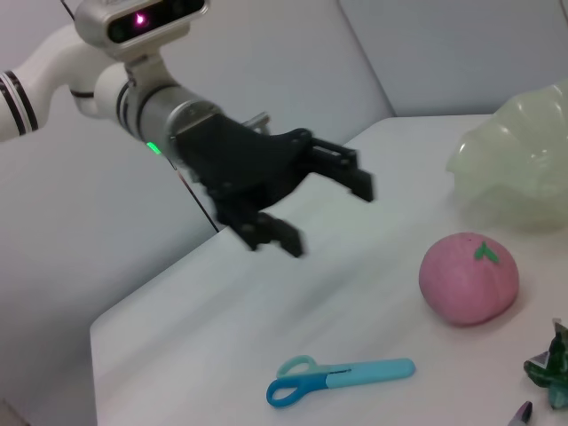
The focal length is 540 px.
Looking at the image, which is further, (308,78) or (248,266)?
(308,78)

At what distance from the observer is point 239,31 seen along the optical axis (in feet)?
2.83

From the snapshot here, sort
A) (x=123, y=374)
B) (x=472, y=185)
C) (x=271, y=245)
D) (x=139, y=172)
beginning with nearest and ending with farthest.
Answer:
(x=472, y=185) < (x=123, y=374) < (x=271, y=245) < (x=139, y=172)

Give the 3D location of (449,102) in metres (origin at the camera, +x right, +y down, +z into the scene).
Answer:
(0.240, -0.168, 0.814)

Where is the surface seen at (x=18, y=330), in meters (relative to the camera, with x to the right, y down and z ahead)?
(-0.403, 0.172, 0.804)

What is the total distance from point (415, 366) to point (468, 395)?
0.166ft

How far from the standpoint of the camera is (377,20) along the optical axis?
843mm

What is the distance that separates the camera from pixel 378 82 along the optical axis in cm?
95.9

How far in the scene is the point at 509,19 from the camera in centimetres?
62.0

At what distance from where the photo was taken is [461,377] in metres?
0.35

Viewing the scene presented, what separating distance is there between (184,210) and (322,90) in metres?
0.31

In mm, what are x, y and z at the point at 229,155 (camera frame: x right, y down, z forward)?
(-44, -42, 385)

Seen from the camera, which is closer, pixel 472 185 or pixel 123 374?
pixel 472 185

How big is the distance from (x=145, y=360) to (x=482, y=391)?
39.6 cm

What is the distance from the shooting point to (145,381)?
56.9cm

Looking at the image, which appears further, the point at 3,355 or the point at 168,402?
the point at 3,355

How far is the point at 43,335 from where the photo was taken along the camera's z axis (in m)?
0.82

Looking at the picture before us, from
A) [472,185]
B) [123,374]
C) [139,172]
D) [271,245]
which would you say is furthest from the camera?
[139,172]

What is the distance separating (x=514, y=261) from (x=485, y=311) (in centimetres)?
4.6

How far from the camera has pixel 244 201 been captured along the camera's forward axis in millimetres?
392

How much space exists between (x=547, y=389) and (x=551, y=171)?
0.853 feet

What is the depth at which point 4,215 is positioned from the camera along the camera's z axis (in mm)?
775

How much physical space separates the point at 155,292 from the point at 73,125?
0.27 meters
